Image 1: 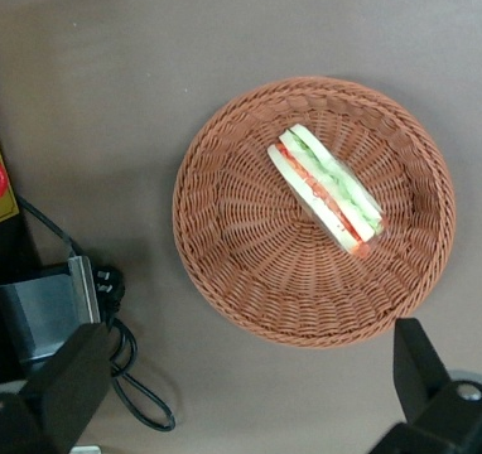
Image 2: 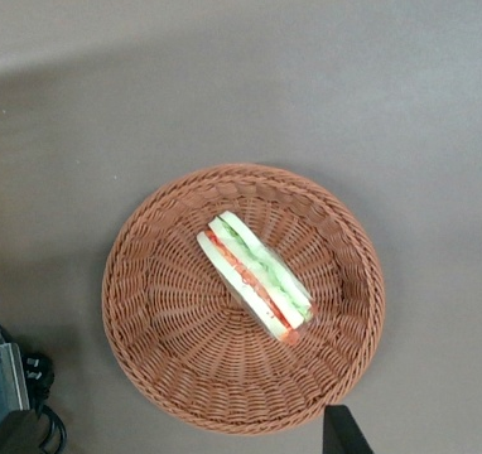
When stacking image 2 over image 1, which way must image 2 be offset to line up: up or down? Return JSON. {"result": "up"}
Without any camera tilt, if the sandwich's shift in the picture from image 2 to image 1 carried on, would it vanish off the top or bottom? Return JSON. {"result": "top"}
